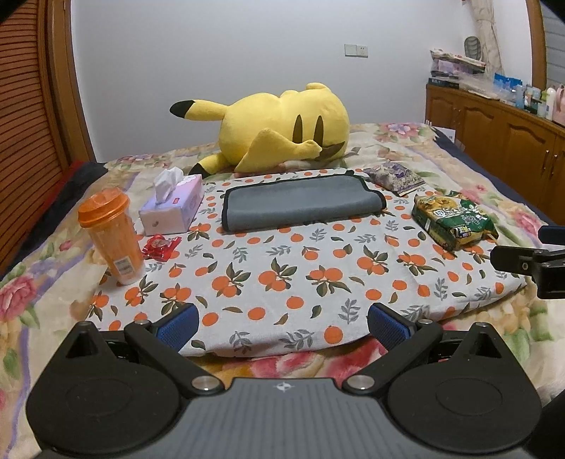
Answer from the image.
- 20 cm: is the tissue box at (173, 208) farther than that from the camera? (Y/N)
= Y
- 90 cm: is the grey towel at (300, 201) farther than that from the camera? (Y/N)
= N
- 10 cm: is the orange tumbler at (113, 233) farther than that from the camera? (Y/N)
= Y
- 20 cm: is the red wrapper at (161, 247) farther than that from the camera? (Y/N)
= Y
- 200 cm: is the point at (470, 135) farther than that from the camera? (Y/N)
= N
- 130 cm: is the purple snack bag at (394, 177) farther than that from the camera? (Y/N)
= N
